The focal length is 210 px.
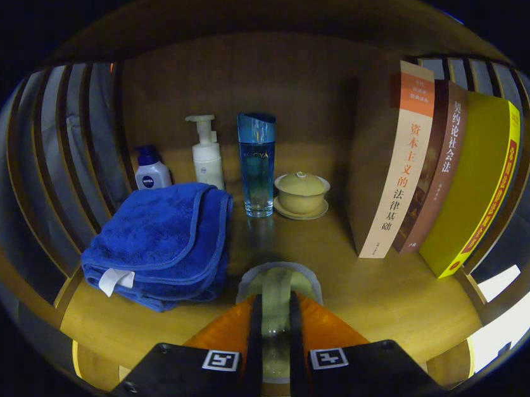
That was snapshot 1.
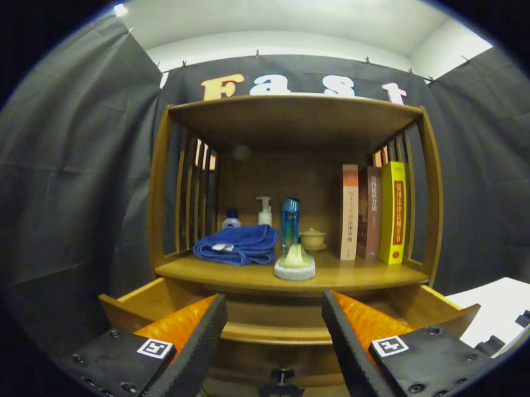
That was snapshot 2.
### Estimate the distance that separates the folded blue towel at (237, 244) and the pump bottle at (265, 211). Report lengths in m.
About 0.236 m

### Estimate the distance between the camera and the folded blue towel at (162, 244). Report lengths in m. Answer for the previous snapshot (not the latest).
About 0.192 m

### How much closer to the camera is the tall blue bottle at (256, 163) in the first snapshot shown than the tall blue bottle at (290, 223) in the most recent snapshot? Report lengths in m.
0.346 m

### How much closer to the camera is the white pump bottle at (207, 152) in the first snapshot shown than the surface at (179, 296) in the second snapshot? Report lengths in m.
0.076 m

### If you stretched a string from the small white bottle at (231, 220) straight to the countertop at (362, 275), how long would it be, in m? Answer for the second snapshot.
About 0.466 m

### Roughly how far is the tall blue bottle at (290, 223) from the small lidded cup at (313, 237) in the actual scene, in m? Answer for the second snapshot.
About 0.092 m

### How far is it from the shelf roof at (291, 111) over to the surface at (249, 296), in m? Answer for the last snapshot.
About 0.542 m

